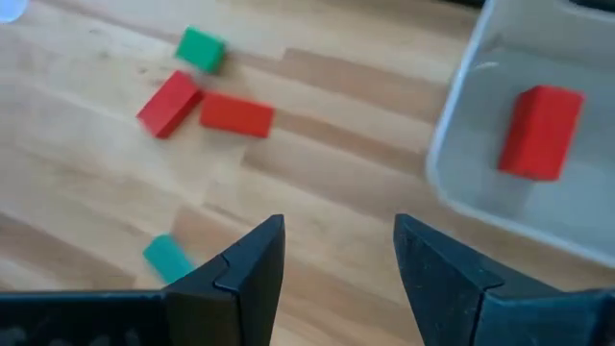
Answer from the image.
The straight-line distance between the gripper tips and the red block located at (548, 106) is 0.194 m.
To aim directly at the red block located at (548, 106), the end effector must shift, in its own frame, up.
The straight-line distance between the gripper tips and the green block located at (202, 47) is 0.235 m.
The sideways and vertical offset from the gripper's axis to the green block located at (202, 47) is 0.109 m left and 0.064 m up.
